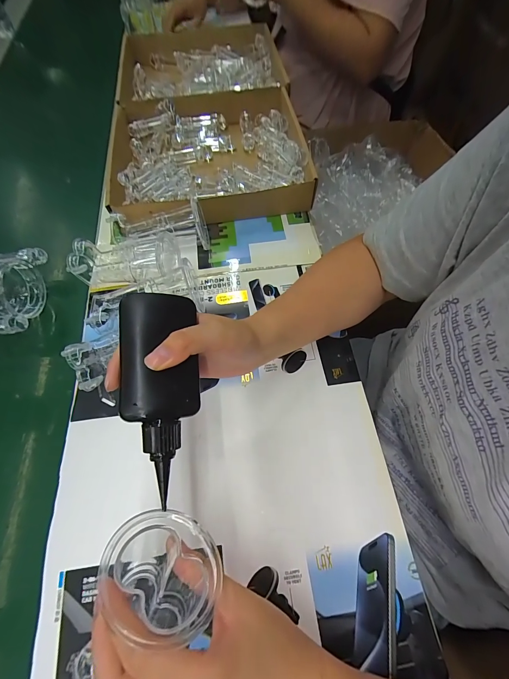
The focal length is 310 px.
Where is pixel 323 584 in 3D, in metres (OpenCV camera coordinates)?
(0.062, 0.219, 0.274)

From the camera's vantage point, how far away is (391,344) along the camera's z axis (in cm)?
50.7

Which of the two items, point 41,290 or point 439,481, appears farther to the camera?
point 41,290

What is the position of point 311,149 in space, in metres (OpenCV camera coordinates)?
(0.137, -0.452, 0.732)

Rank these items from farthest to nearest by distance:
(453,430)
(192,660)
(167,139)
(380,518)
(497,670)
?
1. (167,139)
2. (497,670)
3. (380,518)
4. (453,430)
5. (192,660)

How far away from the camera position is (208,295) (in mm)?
427

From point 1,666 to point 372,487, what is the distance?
1.504ft

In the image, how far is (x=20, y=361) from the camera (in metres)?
0.46

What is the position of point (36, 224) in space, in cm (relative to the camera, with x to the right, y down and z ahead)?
(-92.9, -49.1, 130.9)

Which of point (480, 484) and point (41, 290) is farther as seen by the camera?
point (41, 290)

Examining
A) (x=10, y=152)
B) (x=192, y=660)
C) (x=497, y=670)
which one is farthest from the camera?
(x=10, y=152)

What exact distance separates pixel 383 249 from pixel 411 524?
0.34m

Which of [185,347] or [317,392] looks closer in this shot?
[185,347]

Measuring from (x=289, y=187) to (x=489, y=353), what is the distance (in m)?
0.34

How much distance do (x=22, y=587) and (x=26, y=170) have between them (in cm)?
127.9

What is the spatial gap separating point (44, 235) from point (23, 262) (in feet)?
3.90

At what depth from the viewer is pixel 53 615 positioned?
266 mm

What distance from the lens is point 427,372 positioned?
0.29m

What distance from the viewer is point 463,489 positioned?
0.25 m

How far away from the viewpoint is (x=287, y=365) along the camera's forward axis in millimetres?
372

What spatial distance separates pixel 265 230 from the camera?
478 mm

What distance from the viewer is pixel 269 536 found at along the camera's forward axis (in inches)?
11.56

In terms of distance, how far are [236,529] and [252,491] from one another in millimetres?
36
